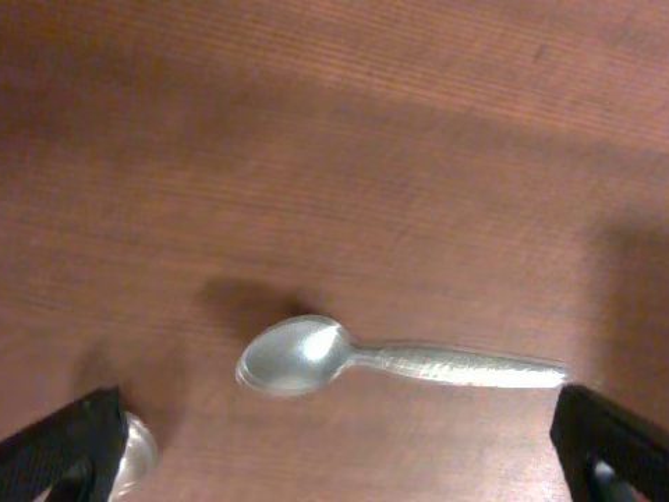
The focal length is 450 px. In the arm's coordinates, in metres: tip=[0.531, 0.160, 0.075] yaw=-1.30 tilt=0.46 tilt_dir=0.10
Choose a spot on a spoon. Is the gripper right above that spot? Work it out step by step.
Spoon: at (300, 354)
Spot straight below the gripper: (324, 340)
Gap right in the image ≈ -0.009 m
Gap up in the image ≈ -0.005 m
Image right, in the arm's axes = (cos(yaw), sin(yaw)) = (cos(-1.30), sin(-1.30)) = (0.267, -0.964)
Image up, in the arm's axes = (-sin(yaw), cos(yaw)) = (0.964, 0.267)
Move = gap right · image right + gap up · image up = -0.009 · (0.267, -0.964) + (-0.005) · (0.964, 0.267) = (-0.007, 0.007) m
New position = tip + move = (0.531, 0.160) + (-0.007, 0.007) = (0.524, 0.167) m
Distance to move = √((-0.007)² + 0.007²) = 0.010 m
Lined up (within 0.02 m)? 0.010 < 0.02, so yes
